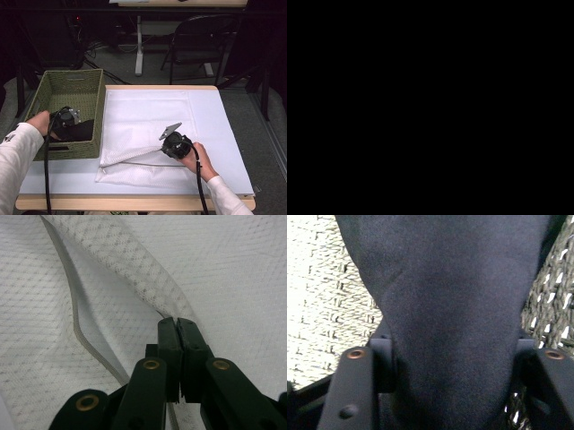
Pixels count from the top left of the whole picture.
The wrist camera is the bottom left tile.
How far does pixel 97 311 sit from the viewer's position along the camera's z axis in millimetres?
167

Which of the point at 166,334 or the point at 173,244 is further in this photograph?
the point at 173,244

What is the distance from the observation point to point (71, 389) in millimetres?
150

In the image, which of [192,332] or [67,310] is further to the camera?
[67,310]

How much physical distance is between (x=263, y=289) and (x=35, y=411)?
21.4 cm

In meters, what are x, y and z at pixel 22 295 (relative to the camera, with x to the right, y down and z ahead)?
(-0.098, -0.022, 0.167)

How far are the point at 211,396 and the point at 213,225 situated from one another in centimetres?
18.1

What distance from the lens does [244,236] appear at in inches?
7.35

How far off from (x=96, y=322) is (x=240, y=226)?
0.558 feet

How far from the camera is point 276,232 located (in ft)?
0.607

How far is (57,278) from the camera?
169mm

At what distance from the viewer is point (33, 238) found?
0.180 meters

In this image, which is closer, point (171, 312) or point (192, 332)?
point (192, 332)

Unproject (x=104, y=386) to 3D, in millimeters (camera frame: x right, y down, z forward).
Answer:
(-29, 49, 151)

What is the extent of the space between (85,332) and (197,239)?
0.447ft

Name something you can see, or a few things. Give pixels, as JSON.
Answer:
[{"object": "mesh bag", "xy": [259, 282]}]

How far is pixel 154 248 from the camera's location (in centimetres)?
18.4

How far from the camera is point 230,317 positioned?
0.169 metres
